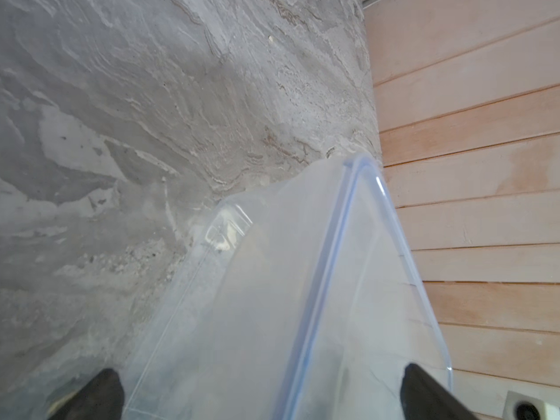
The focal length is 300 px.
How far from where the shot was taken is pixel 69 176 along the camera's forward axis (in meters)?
0.111

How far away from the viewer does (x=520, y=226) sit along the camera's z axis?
17.05 inches

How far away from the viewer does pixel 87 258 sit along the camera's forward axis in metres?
0.114

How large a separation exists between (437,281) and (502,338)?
4.37 inches

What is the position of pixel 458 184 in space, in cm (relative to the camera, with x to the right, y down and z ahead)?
(26.6, -3.6, 46.3)

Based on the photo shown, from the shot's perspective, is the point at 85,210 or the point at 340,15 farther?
the point at 340,15

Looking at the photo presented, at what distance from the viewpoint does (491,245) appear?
0.455m

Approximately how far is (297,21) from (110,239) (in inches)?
9.63

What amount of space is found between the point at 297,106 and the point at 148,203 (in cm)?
16.4

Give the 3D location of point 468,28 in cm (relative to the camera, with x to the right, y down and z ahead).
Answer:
(25.6, -23.3, 42.5)

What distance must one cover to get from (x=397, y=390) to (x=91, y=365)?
0.223 m

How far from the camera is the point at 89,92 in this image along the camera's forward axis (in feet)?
0.394

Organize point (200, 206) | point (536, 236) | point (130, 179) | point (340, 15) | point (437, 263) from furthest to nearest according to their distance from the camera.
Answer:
1. point (437, 263)
2. point (536, 236)
3. point (340, 15)
4. point (200, 206)
5. point (130, 179)

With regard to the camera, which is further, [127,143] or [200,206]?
[200,206]

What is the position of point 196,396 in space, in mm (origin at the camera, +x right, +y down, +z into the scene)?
(-43, 89, 150)

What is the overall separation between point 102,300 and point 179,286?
0.122 feet

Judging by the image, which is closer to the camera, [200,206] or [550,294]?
[200,206]

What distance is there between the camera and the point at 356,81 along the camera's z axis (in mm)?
388

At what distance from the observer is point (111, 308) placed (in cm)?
12.0

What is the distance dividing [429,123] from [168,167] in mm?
441

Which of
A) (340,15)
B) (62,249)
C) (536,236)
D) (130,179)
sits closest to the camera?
(62,249)

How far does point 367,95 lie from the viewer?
0.422 meters

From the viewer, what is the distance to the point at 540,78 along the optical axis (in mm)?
398
